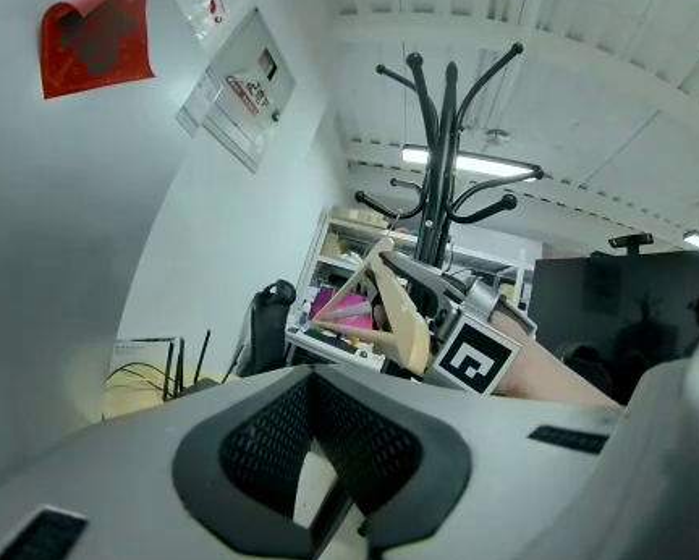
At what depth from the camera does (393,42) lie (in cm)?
127.0

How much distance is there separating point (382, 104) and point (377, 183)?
1.217 metres

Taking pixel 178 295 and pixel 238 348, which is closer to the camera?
pixel 178 295

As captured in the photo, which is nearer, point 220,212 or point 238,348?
point 220,212

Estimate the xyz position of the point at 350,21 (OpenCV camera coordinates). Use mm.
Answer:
(68, -1666, 1072)

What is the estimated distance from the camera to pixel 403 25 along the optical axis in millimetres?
1009

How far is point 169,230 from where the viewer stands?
666 mm

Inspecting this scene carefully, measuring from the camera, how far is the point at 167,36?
18.2cm

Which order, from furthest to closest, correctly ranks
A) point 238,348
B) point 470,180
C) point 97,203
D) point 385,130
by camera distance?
1. point 470,180
2. point 385,130
3. point 238,348
4. point 97,203

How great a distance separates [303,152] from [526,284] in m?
2.643

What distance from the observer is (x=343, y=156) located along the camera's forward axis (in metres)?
2.725

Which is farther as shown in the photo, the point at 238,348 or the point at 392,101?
the point at 392,101

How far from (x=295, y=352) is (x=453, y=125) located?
7.340 feet

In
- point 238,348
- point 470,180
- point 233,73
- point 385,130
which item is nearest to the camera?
point 233,73

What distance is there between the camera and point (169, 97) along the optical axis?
25.0cm

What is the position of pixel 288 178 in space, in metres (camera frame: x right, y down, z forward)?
(-0.347, -0.584, 1.300)

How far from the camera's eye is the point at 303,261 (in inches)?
94.94

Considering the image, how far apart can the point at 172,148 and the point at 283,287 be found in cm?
129.9

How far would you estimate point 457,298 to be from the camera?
0.835ft

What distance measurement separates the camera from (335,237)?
2512 mm

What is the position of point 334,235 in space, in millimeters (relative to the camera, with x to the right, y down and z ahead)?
(-157, -463, 2515)

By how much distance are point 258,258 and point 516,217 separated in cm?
314.8

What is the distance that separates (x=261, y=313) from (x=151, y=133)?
1.253 meters
